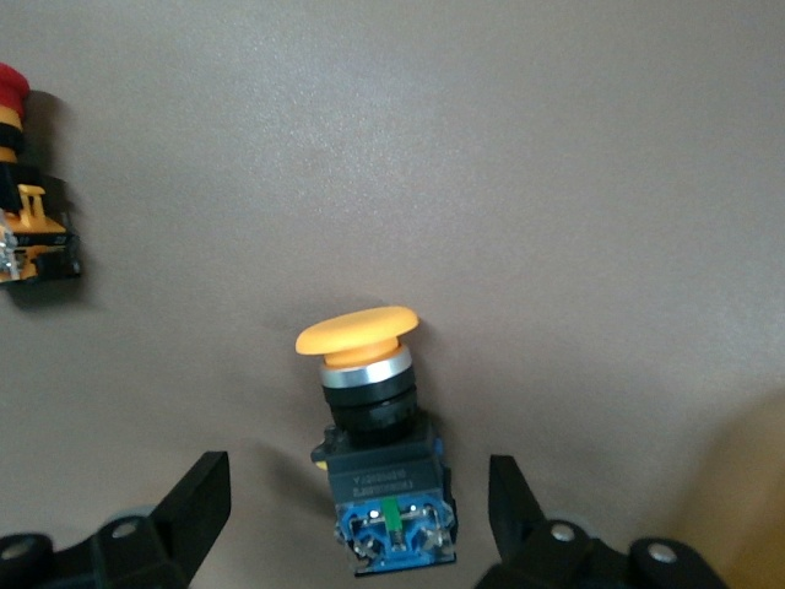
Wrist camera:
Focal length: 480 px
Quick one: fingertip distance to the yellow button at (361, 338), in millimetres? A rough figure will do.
The yellow button at (361, 338) lies roughly 55 millimeters from the fingertips.
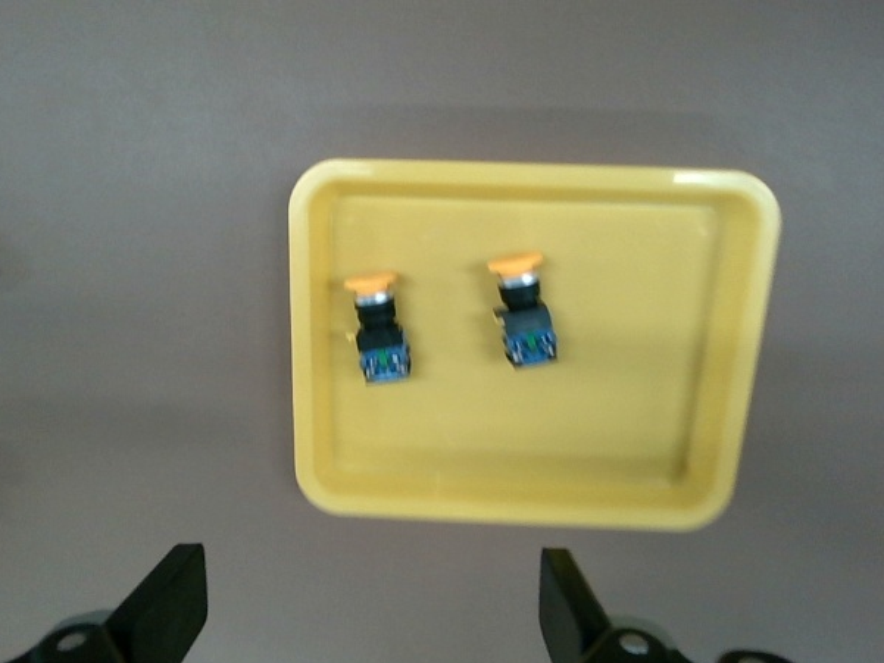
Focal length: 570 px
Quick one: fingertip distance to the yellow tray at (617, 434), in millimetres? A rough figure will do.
The yellow tray lies roughly 337 millimeters from the fingertips.
